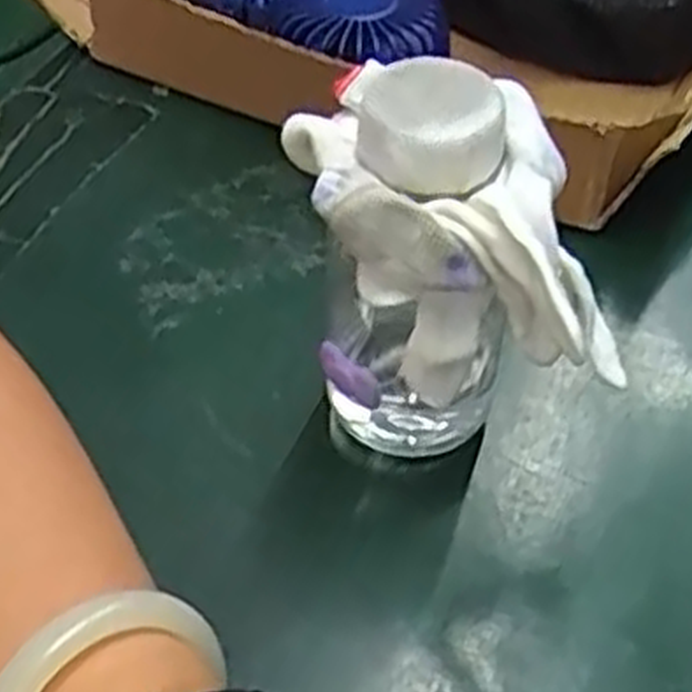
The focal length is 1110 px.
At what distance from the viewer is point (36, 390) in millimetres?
373

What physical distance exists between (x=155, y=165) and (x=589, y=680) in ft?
0.95

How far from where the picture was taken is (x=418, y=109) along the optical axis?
0.31 metres

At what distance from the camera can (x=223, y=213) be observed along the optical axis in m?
0.49

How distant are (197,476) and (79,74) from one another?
24.6 cm

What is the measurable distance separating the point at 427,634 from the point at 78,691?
127 mm

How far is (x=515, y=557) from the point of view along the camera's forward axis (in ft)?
1.29

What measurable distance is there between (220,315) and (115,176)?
9.4 centimetres

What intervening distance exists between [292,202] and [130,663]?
0.814ft

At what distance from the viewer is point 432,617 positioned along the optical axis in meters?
0.38

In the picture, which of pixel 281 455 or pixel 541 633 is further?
pixel 281 455

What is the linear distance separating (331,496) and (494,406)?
0.238 ft

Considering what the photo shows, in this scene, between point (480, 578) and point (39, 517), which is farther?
point (480, 578)

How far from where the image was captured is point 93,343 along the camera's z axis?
44.1cm

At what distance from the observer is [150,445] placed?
416mm

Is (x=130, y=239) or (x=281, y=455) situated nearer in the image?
(x=281, y=455)

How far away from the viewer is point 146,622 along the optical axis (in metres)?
0.31

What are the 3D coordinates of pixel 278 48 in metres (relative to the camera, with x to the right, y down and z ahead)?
(-0.030, -0.130, 0.479)

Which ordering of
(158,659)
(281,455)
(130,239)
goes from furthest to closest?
(130,239) → (281,455) → (158,659)

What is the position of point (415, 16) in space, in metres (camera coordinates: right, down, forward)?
(0.033, -0.157, 0.520)

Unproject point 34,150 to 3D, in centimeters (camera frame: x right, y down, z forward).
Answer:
(-14.5, -9.1, 51.8)

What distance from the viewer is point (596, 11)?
0.52m

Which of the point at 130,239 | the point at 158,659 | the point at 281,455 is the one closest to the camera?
the point at 158,659
